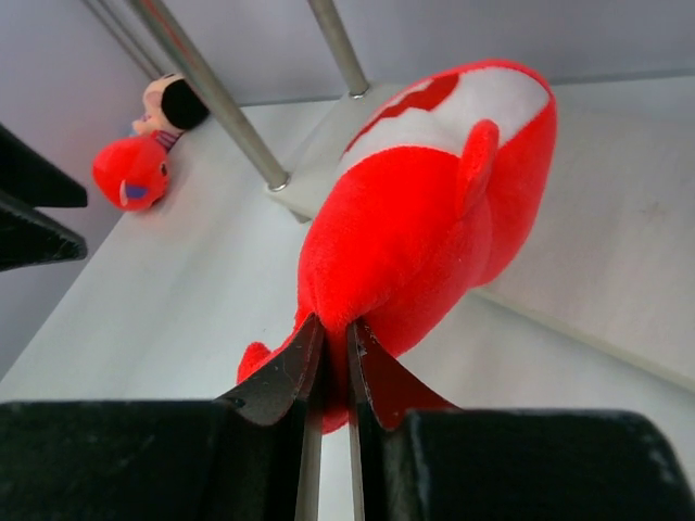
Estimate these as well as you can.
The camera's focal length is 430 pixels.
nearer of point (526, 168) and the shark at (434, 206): The shark at (434, 206).
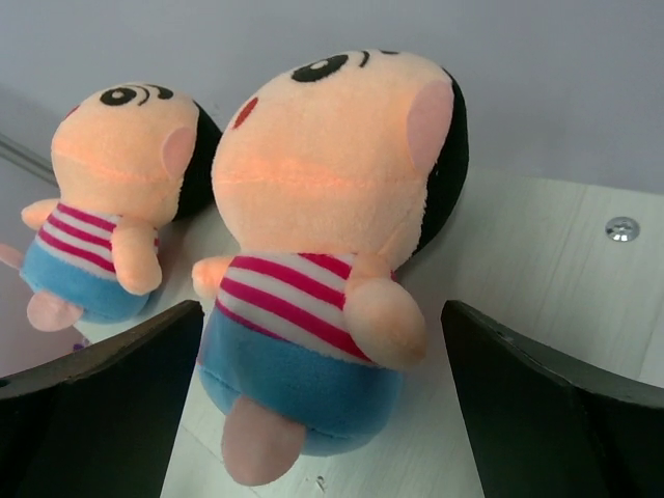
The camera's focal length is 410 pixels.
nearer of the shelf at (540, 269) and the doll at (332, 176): The doll.
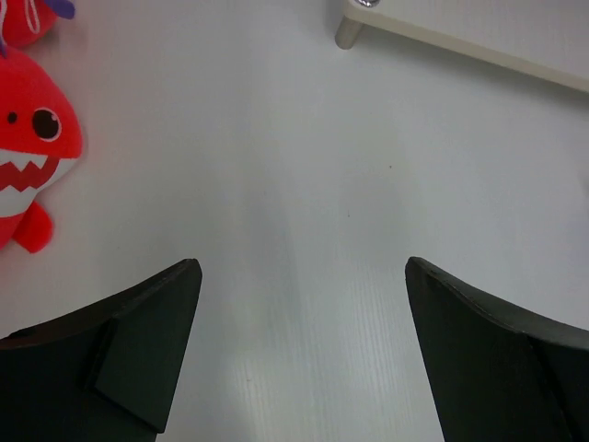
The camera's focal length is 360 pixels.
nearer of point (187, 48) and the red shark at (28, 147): The red shark at (28, 147).
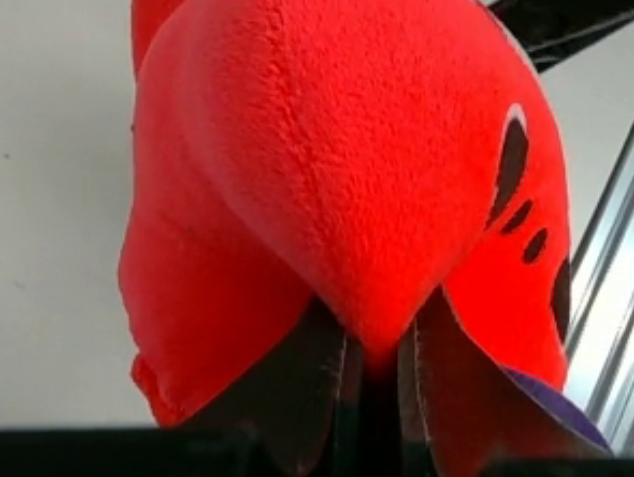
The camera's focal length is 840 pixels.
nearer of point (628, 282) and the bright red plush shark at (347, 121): The bright red plush shark at (347, 121).
